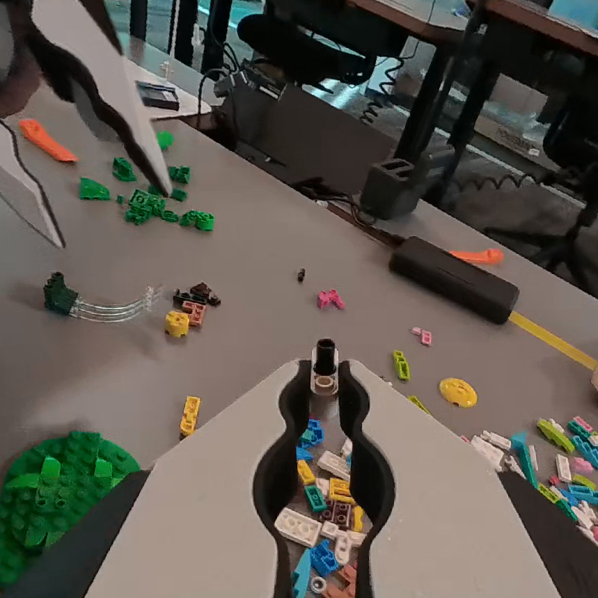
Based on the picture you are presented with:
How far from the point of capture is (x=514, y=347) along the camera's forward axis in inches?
20.51

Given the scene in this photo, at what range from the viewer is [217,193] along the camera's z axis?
0.618 metres

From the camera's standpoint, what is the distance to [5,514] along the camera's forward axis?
9.75 inches

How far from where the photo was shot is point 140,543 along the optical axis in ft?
0.254

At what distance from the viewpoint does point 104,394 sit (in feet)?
1.102

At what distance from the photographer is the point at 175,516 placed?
3.25 inches

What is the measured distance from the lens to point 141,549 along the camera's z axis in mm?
76

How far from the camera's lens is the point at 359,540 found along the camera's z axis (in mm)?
283

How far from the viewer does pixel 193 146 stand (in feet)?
2.322
